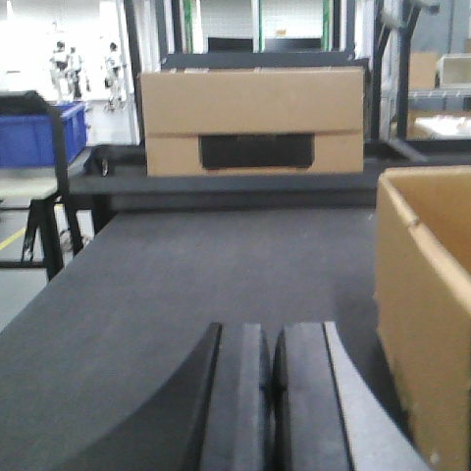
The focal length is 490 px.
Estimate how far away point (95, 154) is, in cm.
141.1
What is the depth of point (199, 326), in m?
0.615
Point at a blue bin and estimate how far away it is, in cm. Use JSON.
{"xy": [21, 137], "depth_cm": 145.3}
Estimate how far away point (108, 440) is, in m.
0.070
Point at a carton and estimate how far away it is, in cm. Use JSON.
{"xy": [190, 107], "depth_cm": 101.3}
